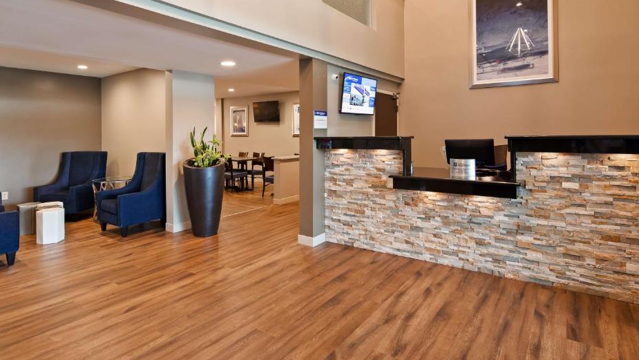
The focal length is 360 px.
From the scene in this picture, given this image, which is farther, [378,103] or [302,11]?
[378,103]

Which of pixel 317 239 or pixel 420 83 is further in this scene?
pixel 420 83

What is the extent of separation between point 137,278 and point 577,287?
4085 mm

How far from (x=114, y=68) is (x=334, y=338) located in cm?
594

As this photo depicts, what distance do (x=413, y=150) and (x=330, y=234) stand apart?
2815 millimetres

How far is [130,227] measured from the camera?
554 cm

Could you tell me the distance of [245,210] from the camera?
6.97 m

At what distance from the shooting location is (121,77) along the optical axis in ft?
21.6

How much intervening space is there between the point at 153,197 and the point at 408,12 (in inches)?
212

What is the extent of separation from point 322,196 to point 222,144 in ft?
24.1

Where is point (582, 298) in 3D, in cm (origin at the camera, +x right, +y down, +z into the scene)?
(221, 100, 312)

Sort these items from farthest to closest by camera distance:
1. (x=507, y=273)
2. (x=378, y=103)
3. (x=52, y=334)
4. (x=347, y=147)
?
(x=378, y=103), (x=347, y=147), (x=507, y=273), (x=52, y=334)

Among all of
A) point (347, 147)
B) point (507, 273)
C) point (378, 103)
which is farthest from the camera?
point (378, 103)

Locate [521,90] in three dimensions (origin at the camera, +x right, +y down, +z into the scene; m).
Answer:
(3.10, -1.38, 5.69)

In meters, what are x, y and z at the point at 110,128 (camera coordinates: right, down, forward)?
(-4.04, -1.00, 6.91)

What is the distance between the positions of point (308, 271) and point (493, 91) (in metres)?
4.33

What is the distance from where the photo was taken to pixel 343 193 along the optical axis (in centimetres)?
466

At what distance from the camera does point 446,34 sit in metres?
6.21

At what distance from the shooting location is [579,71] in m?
5.27

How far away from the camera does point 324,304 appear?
298cm

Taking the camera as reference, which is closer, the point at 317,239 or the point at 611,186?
the point at 611,186

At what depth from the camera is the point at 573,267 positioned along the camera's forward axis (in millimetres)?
3278

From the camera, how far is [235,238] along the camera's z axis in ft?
16.5
